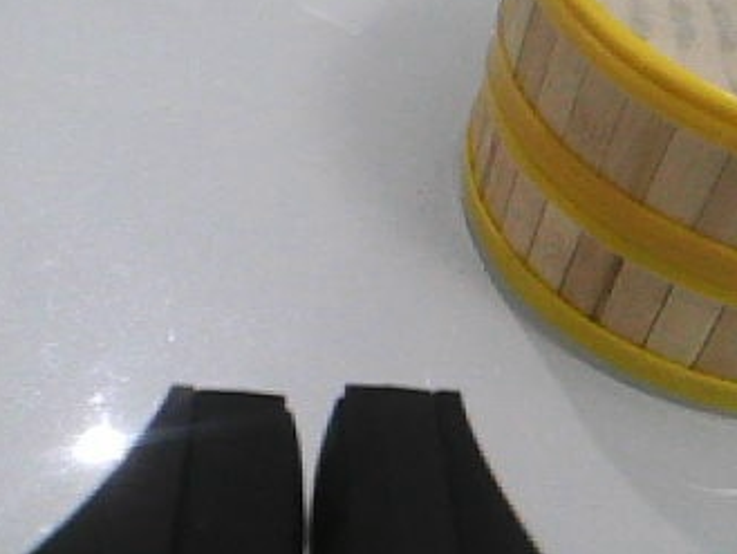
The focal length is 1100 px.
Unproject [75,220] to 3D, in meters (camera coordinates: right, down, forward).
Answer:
(-0.118, -0.022, 0.434)

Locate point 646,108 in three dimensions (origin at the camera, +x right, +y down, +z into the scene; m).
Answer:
(0.086, -0.052, 0.343)

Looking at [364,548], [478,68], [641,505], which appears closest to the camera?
[364,548]

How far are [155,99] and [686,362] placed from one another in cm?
25.0

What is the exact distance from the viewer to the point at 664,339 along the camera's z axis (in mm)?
399

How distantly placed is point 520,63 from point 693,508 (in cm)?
16.4

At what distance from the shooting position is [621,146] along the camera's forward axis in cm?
36.0

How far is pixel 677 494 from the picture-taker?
0.39 meters

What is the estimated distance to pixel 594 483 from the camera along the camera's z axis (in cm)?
38.6

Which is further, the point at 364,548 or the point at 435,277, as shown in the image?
the point at 435,277

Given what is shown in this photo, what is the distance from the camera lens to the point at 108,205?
0.44 m

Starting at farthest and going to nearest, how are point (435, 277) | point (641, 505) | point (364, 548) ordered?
1. point (435, 277)
2. point (641, 505)
3. point (364, 548)

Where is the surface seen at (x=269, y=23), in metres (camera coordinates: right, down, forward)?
(-0.048, -0.124, 0.531)

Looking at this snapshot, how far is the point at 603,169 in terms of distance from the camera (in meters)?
0.37

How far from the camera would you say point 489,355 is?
1.364 feet

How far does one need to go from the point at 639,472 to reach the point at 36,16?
0.34 metres

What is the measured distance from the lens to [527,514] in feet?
1.23

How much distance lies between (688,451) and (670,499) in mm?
21

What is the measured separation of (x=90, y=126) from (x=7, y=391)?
139 mm

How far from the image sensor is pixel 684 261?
0.37 m

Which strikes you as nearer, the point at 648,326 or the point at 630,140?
the point at 630,140

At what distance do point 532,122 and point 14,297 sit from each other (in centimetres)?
20.1

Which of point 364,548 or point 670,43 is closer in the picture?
point 364,548
